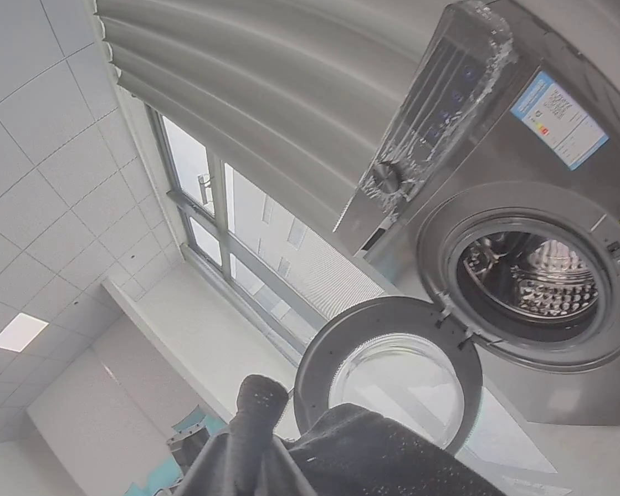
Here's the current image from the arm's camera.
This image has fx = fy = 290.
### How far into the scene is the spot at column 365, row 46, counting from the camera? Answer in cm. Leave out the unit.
82

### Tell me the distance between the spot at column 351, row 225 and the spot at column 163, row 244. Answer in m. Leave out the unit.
3.71

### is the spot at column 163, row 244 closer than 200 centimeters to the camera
No

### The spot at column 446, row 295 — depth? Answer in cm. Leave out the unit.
65

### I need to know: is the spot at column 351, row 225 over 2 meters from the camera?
No

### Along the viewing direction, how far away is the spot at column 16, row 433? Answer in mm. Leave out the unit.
2547

